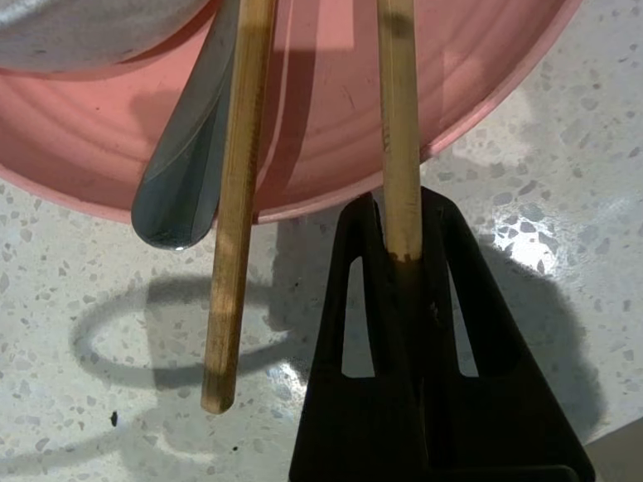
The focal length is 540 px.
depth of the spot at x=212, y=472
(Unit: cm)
16.4 centimetres.
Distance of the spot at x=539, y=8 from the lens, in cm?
12.4 centimetres.
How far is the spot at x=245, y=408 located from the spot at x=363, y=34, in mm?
113 millimetres.
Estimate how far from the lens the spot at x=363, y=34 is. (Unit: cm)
14.8 centimetres.
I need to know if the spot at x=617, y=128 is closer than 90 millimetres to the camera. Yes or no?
No.
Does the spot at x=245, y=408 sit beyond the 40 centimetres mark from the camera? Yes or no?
No.
